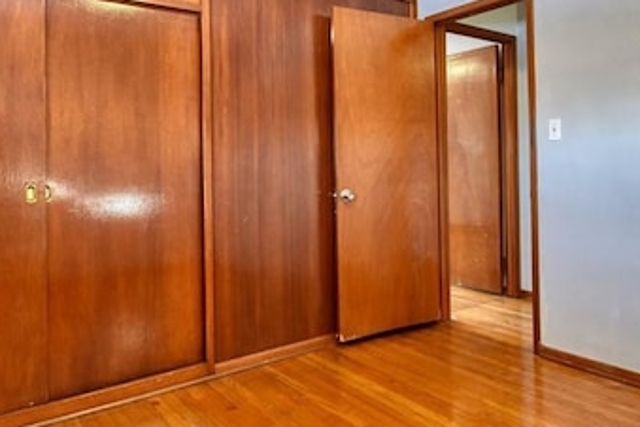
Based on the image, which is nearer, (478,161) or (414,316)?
(414,316)

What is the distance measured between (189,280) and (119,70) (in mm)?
1086

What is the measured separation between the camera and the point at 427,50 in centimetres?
348

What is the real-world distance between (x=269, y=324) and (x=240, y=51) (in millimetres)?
1526

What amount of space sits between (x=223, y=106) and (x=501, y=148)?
2.51 meters

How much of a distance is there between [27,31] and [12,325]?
1.24 m

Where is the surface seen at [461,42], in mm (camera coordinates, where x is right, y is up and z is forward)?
(1279, 1540, 4523)

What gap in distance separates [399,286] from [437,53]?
5.26 feet

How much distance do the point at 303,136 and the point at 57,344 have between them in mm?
1579

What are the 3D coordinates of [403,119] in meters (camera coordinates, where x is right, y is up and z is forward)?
(0.55, 0.62, 3.38)

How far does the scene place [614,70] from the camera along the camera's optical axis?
247 cm

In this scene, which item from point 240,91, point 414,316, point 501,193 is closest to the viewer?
point 240,91

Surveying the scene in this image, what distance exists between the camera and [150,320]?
2.77m

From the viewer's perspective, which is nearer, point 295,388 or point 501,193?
point 295,388

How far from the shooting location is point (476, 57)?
174 inches

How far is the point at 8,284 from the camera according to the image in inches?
95.6

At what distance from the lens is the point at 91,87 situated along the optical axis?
99.9 inches

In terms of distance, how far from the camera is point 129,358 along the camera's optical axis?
274 centimetres

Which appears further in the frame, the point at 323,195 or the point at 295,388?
the point at 323,195

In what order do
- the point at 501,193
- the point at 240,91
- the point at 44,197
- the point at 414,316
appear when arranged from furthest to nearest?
the point at 501,193
the point at 414,316
the point at 240,91
the point at 44,197

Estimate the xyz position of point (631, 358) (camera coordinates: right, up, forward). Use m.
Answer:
(1.54, -0.71, 2.55)

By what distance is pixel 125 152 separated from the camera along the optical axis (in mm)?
2632

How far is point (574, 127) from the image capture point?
2680mm
